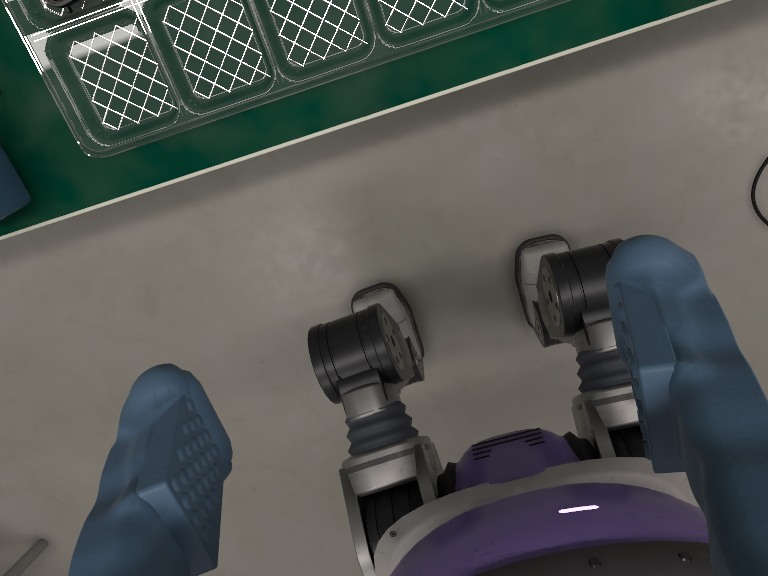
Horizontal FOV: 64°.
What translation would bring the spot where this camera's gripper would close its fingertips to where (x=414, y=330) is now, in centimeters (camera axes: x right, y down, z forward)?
(5.7, 7.0, 110.4)

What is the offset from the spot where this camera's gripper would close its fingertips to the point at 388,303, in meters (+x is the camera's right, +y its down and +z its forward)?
(0.004, 0.014, 1.046)

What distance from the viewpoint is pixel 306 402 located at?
4.388ft

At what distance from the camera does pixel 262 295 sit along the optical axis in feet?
4.024

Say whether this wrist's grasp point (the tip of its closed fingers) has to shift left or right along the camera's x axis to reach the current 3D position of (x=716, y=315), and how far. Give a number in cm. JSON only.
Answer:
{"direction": "right", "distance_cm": 5.0}

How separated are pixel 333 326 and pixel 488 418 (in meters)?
0.604

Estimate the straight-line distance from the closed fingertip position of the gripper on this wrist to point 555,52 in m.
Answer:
0.263

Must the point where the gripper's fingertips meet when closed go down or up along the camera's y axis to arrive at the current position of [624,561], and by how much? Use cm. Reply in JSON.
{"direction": "down", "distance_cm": 16.9}

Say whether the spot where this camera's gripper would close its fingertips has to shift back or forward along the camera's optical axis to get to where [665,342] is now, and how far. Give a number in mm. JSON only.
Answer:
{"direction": "back", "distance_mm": 40}

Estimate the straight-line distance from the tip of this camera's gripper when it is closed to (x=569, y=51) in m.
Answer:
0.266

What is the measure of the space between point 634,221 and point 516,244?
0.227 m

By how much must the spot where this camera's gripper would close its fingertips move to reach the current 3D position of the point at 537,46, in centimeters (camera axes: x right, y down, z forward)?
(7.9, -14.8, 19.9)

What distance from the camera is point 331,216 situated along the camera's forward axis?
3.799 feet

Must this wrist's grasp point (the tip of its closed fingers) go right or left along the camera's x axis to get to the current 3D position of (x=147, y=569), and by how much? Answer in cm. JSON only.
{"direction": "left", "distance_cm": 4.1}

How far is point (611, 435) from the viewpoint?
79.7cm

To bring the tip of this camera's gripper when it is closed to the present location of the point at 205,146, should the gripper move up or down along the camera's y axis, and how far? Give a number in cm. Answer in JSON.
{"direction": "up", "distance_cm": 9.8}

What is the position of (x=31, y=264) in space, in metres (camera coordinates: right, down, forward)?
(-0.688, -0.046, 1.192)

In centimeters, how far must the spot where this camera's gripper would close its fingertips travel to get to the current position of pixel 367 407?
72.3

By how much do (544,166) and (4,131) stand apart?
3.071ft

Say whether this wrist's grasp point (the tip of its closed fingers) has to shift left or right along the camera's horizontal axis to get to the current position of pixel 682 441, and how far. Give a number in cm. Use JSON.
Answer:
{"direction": "right", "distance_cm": 3.9}
